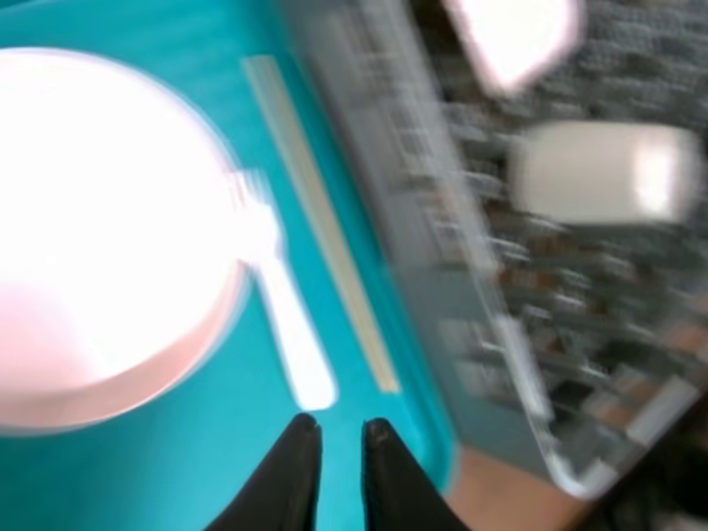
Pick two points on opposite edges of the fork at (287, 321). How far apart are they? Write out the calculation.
Real size ≈ 15.7 cm
Edges: (238, 174), (317, 408)
Size in the image = √((317 − 238)² + (408 − 174)²) = 247 px
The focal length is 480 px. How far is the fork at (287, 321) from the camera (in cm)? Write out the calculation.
Depth = focal length × real size / size in the image = 480 × 15.7 / 247 = 30.5 cm
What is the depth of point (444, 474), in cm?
35.7
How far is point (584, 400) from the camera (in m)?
0.362
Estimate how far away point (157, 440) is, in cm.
27.6
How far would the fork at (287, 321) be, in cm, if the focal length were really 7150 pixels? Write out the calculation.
Depth = focal length × real size / size in the image = 7150 × 15.7 / 247 = 454.5 cm
